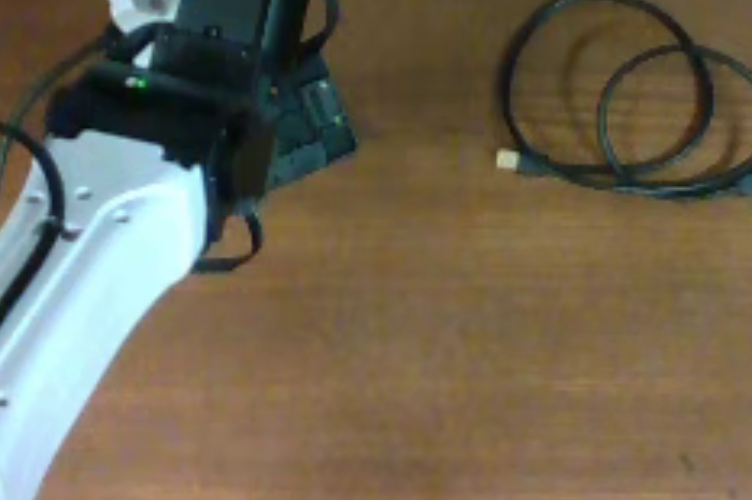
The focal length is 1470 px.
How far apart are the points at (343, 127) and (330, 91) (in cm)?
2.1
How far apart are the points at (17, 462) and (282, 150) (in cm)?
33.1
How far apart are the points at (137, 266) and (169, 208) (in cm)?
2.6
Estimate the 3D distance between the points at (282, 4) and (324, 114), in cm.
13.6
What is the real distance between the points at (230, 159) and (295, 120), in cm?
18.1
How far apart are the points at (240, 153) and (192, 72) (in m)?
0.072
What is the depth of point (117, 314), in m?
0.544
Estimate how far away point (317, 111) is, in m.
0.812
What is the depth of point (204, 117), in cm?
60.0
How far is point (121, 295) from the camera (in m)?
0.544
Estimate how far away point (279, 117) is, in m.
0.789
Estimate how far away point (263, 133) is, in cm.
63.4
